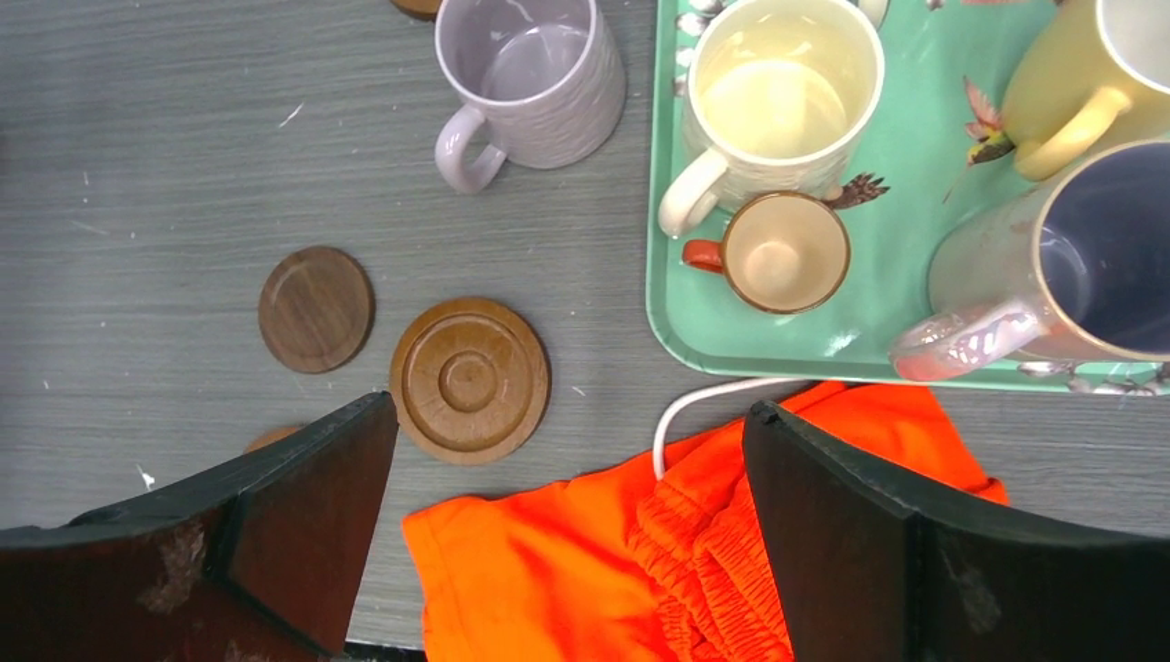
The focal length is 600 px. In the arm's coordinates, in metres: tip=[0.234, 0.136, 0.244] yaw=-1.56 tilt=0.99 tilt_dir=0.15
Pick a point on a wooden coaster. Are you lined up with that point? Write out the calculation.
Wooden coaster: pixel (469, 368)
Where the gripper would land if it went straight down: (649, 403)
Gap right in the picture ≈ -0.118 m
Gap up in the picture ≈ 0.023 m
Picture right, in the arm's axes = (cos(yaw), sin(yaw)) = (cos(-1.56), sin(-1.56)) = (0.011, -1.000)
Picture up, in the arm's axes = (-sin(yaw), cos(yaw)) = (1.000, 0.011)
Move = gap right * picture right + gap up * picture up = -0.118 * (0.011, -1.000) + 0.023 * (1.000, 0.011) = (0.022, 0.118) m
Goal = tip + move = (0.234, 0.136) + (0.022, 0.118) = (0.256, 0.254) m
Length of the move = sqrt(0.022^2 + 0.118^2) = 0.120 m
Lined up (within 0.02 m)? 0.120 >= 0.02, so no
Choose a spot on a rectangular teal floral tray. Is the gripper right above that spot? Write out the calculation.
Rectangular teal floral tray: pixel (952, 42)
Where the gripper would land if it went straight down: (649, 403)
Gap right in the picture ≈ 0.184 m
Gap up in the picture ≈ 0.213 m
Picture right, in the arm's axes = (cos(yaw), sin(yaw)) = (cos(-1.56), sin(-1.56)) = (0.011, -1.000)
Picture up, in the arm's axes = (-sin(yaw), cos(yaw)) = (1.000, 0.011)
Move = gap right * picture right + gap up * picture up = 0.184 * (0.011, -1.000) + 0.213 * (1.000, 0.011) = (0.215, -0.182) m
Goal = tip + move = (0.234, 0.136) + (0.215, -0.182) = (0.449, -0.046) m
Length of the move = sqrt(0.215^2 + (-0.182)^2) = 0.282 m
Lined up (within 0.02 m)? 0.282 >= 0.02, so no
